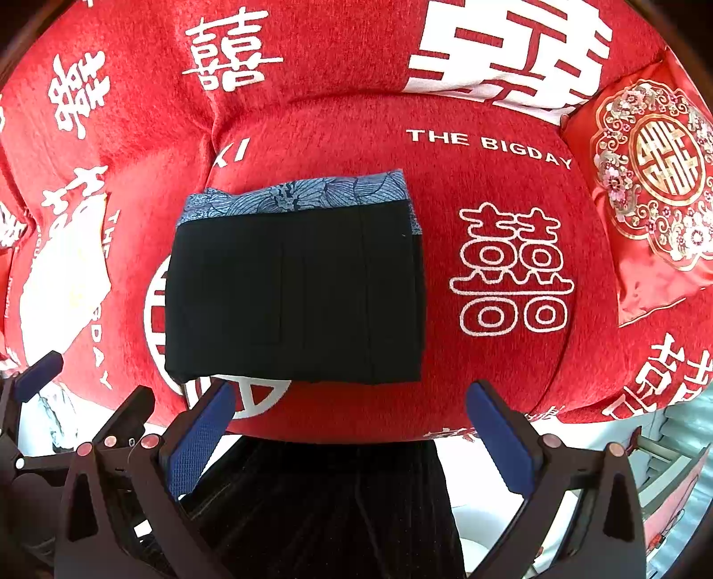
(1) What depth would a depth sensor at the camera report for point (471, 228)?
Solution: approximately 31.3 centimeters
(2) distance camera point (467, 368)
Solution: approximately 30.2 centimeters
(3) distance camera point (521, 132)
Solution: approximately 34.2 centimeters
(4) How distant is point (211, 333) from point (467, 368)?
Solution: approximately 28.2 centimeters
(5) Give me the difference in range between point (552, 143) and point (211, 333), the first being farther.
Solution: approximately 9.6 centimeters
